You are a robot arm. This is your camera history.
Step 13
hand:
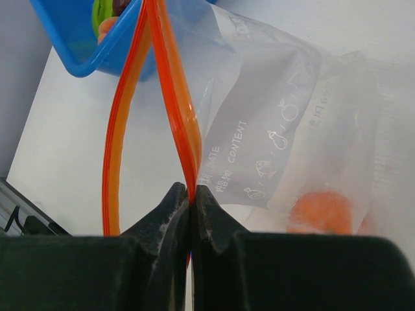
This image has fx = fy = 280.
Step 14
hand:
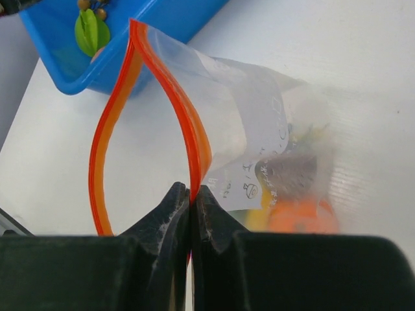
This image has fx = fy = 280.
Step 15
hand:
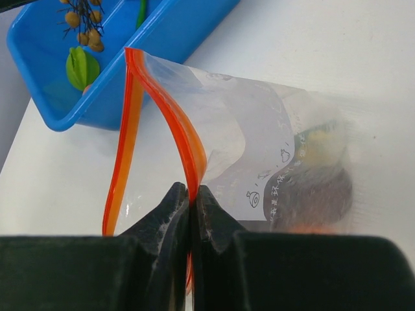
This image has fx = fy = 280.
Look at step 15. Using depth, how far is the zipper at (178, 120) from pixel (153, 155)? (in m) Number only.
0.326
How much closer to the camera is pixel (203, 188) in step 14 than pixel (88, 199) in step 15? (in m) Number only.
0.357
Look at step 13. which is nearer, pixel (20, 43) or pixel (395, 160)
pixel (395, 160)
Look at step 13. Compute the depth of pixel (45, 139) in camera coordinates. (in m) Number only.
0.585
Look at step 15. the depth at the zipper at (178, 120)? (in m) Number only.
0.135
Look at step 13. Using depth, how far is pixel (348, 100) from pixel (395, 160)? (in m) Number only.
0.081
